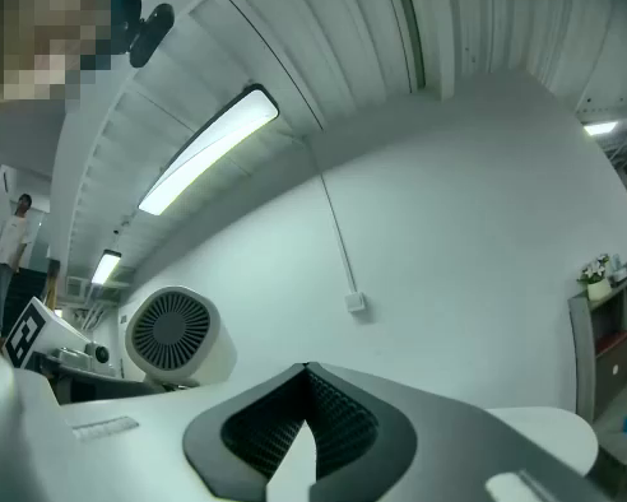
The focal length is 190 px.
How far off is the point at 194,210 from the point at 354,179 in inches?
64.28

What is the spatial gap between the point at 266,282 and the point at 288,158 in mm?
929

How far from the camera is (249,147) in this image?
1.35m

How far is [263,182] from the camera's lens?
1460 mm

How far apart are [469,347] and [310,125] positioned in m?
1.62

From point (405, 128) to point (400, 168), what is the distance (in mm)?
319

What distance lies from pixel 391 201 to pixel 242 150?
1146mm

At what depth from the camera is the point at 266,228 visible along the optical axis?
130.8cm

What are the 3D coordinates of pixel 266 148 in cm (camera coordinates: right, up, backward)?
(-35.3, 79.8, -140.1)

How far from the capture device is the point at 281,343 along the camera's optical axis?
102.9 centimetres

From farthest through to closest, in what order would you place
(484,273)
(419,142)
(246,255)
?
1. (246,255)
2. (419,142)
3. (484,273)

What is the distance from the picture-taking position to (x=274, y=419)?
7.1 cm

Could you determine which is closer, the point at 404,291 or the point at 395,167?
the point at 404,291

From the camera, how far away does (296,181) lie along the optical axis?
1298mm

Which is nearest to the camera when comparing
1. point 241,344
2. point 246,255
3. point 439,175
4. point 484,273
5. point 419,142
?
point 484,273

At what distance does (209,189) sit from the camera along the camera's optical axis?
5.309 ft

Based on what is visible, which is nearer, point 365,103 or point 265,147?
point 365,103

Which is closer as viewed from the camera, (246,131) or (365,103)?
(246,131)

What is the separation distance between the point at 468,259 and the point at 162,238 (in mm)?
2928

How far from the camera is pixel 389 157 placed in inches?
40.68

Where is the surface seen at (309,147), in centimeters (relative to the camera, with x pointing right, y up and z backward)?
(-3.1, 75.9, -133.9)

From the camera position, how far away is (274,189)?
4.521 feet

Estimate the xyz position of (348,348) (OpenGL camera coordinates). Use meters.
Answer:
(0.174, -0.474, -0.858)
